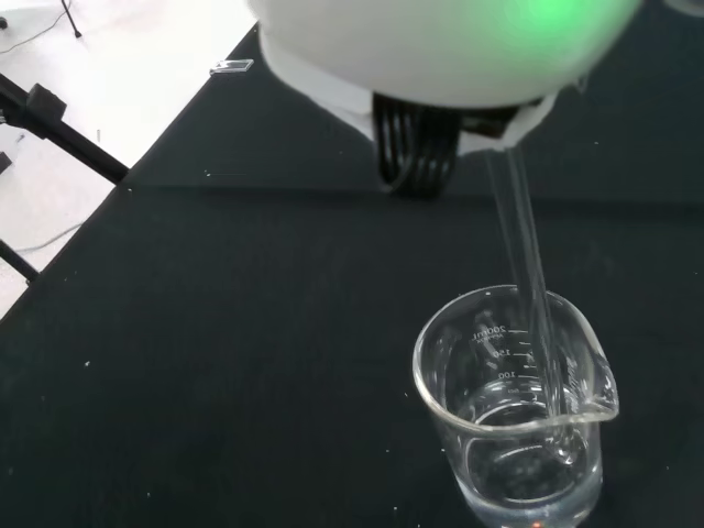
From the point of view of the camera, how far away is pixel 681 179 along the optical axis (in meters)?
0.418

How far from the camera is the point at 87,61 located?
8.911 feet

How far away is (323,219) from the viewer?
19.13 inches

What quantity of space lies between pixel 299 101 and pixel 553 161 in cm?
24.9

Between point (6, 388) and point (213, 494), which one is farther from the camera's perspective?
point (6, 388)

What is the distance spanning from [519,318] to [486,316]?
0.013 metres

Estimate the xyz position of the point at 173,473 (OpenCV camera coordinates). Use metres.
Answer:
(-0.100, 0.115, 0.373)

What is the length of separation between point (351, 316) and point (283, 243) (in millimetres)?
94

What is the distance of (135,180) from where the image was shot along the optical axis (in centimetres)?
59.0

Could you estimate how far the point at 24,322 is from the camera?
0.498 metres

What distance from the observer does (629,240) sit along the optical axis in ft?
1.302

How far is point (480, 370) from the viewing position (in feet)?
0.984

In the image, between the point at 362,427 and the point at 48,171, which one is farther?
the point at 48,171

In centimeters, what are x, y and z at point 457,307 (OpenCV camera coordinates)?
(4.1, 1.7, 27.3)

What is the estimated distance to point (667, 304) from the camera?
0.361m

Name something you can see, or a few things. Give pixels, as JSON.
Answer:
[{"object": "glass rod", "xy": [526, 276]}, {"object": "beaker", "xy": [514, 413]}]

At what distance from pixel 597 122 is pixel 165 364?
0.338 m

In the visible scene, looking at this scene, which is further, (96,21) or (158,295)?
(96,21)
